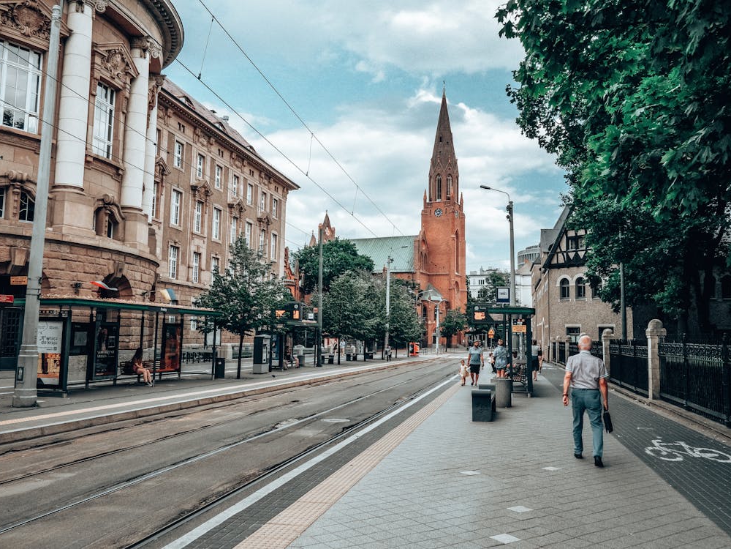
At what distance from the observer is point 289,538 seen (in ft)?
15.3

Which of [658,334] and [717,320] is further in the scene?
[717,320]

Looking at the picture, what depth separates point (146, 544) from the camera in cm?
475

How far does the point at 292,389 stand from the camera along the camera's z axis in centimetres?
2073

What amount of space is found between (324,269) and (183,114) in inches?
1624

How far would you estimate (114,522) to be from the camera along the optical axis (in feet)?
17.6

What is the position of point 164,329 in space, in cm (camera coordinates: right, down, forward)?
(-741, 201, 2209)

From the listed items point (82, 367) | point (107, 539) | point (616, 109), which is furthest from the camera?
point (82, 367)

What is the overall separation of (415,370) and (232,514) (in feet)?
101

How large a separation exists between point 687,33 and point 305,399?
45.6ft

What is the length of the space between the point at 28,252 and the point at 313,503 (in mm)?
20647

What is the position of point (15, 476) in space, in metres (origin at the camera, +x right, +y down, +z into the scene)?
(-4.21, 2.43, 7.23)

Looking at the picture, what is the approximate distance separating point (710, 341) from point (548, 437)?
4391mm

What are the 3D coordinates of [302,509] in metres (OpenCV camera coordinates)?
(-0.59, 2.18, 5.52)

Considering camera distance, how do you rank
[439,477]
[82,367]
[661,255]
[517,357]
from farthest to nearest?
1. [517,357]
2. [661,255]
3. [82,367]
4. [439,477]

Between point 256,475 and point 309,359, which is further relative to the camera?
point 309,359

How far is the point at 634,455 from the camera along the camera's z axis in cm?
817

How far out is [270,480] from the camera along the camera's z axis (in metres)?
6.92

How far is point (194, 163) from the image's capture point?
41204mm

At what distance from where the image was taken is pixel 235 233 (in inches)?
1860

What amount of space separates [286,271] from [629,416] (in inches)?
2357

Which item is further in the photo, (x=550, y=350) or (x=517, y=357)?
(x=550, y=350)

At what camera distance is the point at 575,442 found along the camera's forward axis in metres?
7.94
